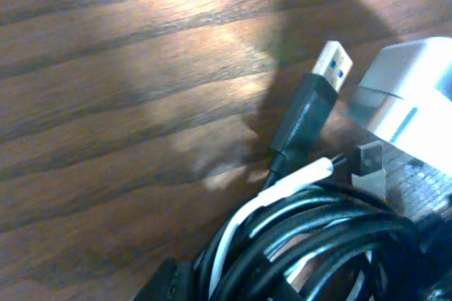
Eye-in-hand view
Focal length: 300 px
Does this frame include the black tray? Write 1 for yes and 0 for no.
0
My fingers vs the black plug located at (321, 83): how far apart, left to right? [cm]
Right 3.7 centimetres
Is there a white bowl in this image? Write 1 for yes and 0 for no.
0
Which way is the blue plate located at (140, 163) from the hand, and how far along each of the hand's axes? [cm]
Not in the image
